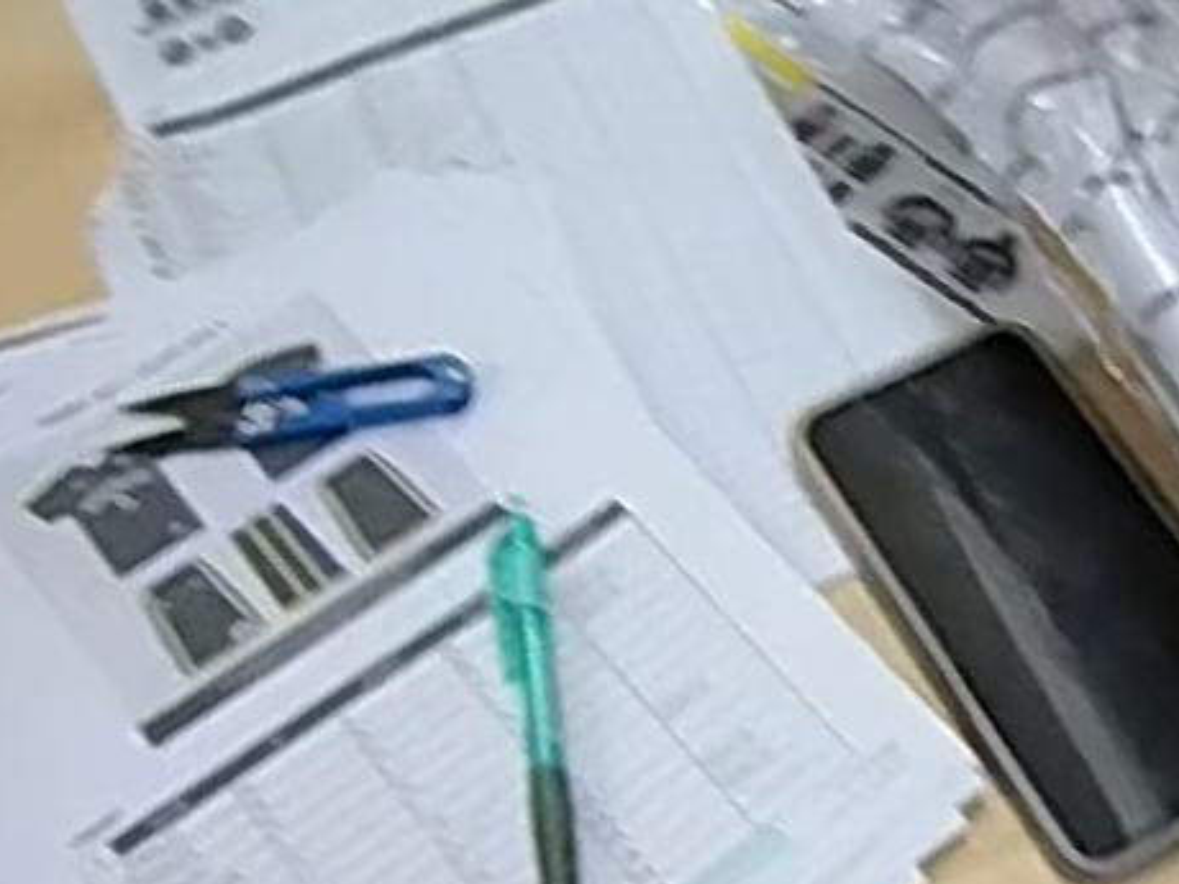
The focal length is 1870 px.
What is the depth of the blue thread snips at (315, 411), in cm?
56.1
